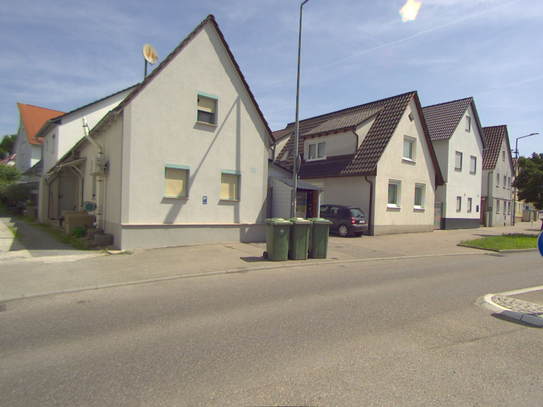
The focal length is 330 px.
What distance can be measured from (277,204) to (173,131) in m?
4.36

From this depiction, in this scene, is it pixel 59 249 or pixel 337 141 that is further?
pixel 337 141

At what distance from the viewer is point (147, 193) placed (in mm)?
9870

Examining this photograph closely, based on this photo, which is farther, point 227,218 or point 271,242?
point 227,218

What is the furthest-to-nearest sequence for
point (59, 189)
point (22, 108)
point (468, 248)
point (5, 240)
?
1. point (22, 108)
2. point (59, 189)
3. point (468, 248)
4. point (5, 240)

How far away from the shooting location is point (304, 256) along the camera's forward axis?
894 centimetres

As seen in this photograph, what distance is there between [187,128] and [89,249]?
14.2 ft

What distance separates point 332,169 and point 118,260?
12.8 m

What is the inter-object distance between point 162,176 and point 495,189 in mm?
29388

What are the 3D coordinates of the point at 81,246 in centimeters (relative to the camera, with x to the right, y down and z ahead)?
(-515, 113, 935)

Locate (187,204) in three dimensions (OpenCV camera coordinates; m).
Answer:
(-2.62, 0.04, 10.62)

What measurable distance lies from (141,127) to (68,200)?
9.54m

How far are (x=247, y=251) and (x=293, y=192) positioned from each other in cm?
328

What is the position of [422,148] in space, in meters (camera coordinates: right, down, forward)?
(8.91, -3.09, 19.31)

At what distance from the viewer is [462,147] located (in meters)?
23.3

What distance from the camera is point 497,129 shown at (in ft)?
96.2

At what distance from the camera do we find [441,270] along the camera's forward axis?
7.45 m

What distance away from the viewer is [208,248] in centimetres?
944

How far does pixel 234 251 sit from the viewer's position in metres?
9.15

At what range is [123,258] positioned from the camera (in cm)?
780

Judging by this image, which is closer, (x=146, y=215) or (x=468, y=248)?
(x=146, y=215)

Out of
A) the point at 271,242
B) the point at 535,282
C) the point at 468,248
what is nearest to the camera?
the point at 535,282

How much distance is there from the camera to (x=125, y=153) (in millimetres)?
9497
